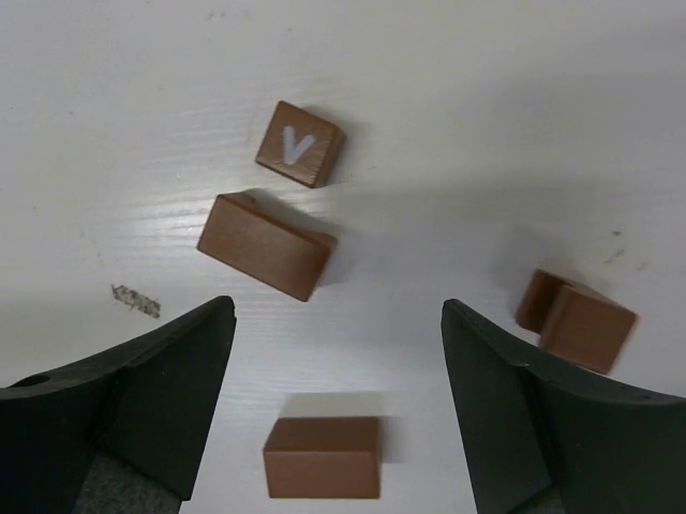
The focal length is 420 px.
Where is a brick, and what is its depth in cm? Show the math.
Position in the image: (323, 457)
Endpoints: (264, 457), (381, 457)
Apparent span = 381 - 264 = 117 px
Actual span ≈ 6.0 cm
Depth = focal length × actual span / apparent span = 420 × 6.0 / 117 = 21.5 cm
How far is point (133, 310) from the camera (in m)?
0.240
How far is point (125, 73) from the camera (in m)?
0.217
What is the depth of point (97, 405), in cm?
7.3
